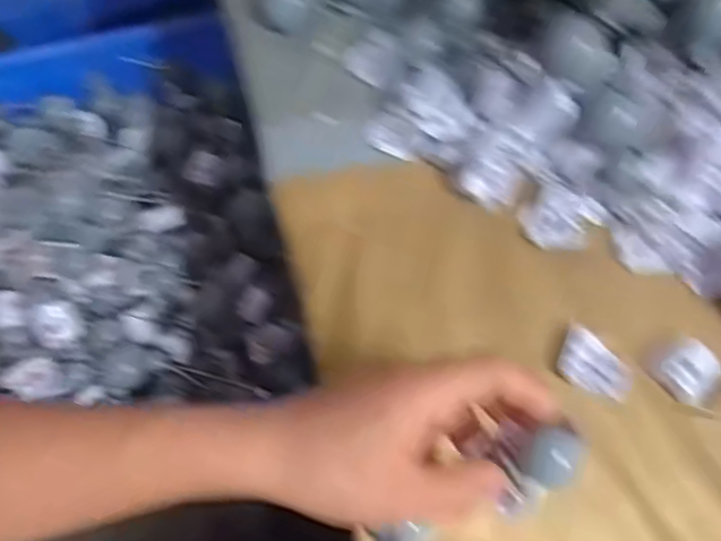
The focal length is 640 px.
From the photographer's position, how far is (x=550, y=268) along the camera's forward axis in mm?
395

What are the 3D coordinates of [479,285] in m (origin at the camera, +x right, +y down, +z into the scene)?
(0.071, 0.009, 0.391)

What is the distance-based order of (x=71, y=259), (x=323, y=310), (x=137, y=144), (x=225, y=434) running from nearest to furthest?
1. (x=225, y=434)
2. (x=323, y=310)
3. (x=71, y=259)
4. (x=137, y=144)

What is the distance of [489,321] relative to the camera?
38.1 cm

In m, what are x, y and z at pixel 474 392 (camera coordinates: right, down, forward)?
(0.046, 0.049, 0.263)

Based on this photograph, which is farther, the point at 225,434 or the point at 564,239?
the point at 564,239

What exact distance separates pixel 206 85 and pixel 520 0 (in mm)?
353

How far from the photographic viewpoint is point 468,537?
13.02 inches

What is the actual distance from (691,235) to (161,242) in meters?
0.410

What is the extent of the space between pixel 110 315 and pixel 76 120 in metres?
0.232

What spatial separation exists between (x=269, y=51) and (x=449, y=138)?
14.2cm

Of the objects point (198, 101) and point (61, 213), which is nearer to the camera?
point (61, 213)

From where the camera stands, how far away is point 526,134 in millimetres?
399

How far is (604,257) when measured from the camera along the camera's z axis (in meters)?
0.409

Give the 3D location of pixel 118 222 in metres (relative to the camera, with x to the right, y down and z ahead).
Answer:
(-0.206, -0.041, 0.542)

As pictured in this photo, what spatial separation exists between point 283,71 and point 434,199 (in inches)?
5.41

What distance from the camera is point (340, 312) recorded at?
0.375 metres

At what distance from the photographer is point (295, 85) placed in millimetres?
432

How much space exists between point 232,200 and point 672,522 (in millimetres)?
452

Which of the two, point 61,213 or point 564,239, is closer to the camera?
point 564,239

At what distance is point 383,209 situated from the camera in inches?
16.02

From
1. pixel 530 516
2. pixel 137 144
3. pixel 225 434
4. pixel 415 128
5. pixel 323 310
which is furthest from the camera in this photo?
pixel 137 144

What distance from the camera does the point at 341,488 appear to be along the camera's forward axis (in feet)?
0.803
